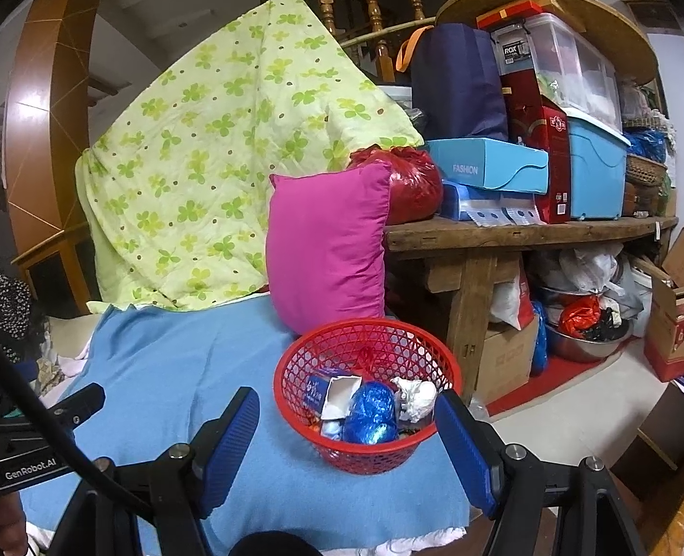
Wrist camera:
[INFO] range to the surface at x=304, y=349: 43.0 cm
[INFO] farthest of the surface at x=444, y=504 and the surface at x=180, y=156: the surface at x=180, y=156
[INFO] distance between the surface at x=495, y=453 and the surface at x=304, y=349: 37.5 cm
[INFO] depth at the surface at x=136, y=163: 102.0 cm
